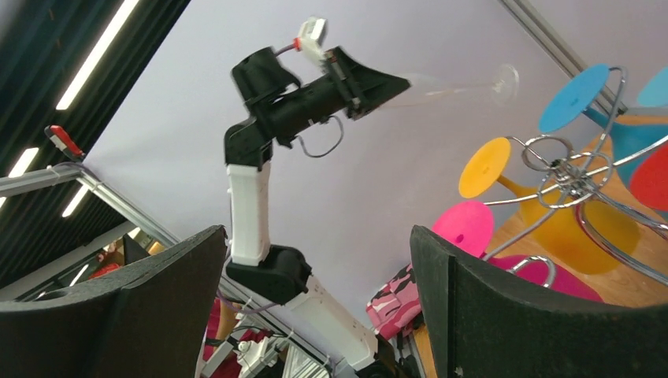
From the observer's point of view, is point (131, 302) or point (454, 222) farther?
point (454, 222)

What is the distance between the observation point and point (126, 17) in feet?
7.555

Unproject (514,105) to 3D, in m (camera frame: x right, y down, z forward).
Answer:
(0.454, -0.201, 0.832)

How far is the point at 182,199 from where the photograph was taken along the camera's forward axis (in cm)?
91.9

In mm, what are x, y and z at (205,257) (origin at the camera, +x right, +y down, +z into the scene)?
(-46, 26, 124)

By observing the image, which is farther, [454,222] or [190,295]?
[454,222]

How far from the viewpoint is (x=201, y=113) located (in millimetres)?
861

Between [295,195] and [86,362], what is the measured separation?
84.3 centimetres

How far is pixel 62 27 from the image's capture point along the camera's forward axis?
1954 mm

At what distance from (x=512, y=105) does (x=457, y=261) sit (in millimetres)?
870

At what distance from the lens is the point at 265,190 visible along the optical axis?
1.804 ft

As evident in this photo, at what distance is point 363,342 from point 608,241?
437 millimetres

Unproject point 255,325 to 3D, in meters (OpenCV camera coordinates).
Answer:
(-0.219, 0.403, 0.983)

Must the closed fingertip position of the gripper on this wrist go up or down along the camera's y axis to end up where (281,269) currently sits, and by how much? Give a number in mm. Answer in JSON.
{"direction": "down", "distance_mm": 120}

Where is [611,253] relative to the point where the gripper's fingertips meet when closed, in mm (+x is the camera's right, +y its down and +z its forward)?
(265, 41, 161)

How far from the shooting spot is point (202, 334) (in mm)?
121

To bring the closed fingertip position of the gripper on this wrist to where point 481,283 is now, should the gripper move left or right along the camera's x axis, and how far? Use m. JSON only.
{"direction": "right", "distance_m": 0.042}

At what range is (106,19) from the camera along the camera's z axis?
2182 millimetres

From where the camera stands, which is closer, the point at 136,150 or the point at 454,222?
the point at 454,222

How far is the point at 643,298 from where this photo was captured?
1.546 feet

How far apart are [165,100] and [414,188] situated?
67.9 cm

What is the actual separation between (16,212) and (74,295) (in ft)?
13.233

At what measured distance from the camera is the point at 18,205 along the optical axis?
294.9cm

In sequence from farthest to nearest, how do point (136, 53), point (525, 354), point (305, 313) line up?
point (136, 53) > point (305, 313) > point (525, 354)

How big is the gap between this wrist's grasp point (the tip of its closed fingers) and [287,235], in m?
0.802

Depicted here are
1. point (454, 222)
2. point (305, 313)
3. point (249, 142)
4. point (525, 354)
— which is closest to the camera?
point (525, 354)

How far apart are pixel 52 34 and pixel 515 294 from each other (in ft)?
8.681
